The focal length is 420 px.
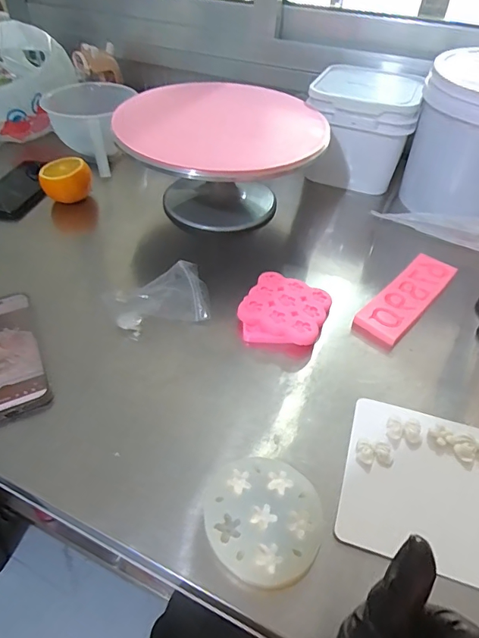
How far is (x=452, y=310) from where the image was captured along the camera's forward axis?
0.78 metres

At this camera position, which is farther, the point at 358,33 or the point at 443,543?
the point at 358,33

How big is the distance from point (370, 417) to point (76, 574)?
935mm

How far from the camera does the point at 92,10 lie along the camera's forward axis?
3.524 ft

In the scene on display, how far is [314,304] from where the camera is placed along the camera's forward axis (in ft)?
1.64

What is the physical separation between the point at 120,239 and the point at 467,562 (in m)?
0.70

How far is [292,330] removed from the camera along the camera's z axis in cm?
46.7

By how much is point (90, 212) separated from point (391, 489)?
62.4 cm

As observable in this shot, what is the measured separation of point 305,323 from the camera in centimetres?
47.2

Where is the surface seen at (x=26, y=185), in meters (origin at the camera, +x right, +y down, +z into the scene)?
(-0.387, -0.243, 0.771)

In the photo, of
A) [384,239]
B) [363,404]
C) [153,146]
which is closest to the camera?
[363,404]

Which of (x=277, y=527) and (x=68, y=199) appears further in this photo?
(x=68, y=199)

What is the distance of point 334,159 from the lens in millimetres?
706

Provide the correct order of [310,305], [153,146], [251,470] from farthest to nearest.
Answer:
[153,146]
[310,305]
[251,470]

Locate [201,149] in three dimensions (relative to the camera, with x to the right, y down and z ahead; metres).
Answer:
(-0.054, -0.237, 0.593)

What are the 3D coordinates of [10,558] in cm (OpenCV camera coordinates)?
(-52.8, 55.5, 98.0)

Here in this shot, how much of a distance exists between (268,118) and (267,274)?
28.6 cm

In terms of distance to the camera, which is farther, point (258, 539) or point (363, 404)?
point (363, 404)

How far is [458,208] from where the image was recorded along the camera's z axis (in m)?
0.65

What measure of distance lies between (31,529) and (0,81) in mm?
947

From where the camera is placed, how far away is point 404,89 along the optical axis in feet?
2.28

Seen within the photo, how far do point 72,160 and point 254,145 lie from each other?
27.8 centimetres

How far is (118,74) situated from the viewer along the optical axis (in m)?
0.88
